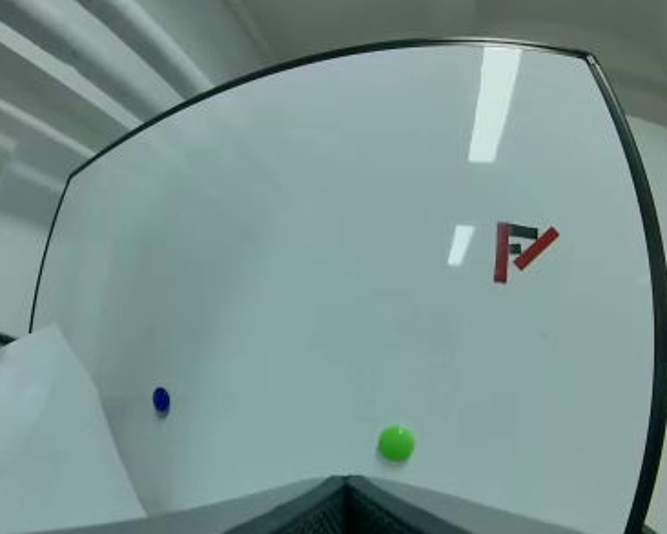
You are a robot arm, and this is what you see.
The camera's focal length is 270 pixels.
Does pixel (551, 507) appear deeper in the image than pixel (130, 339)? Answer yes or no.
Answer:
no
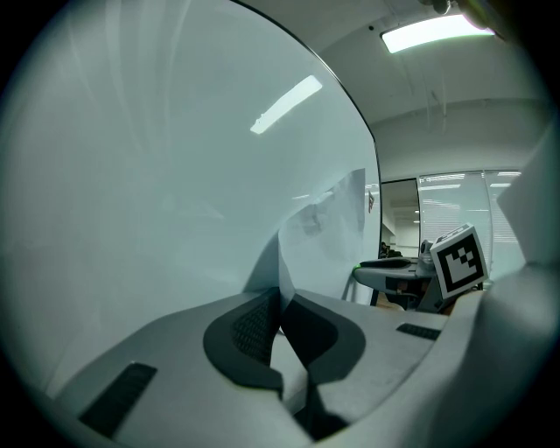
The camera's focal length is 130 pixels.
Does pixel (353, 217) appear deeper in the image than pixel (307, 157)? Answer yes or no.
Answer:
yes
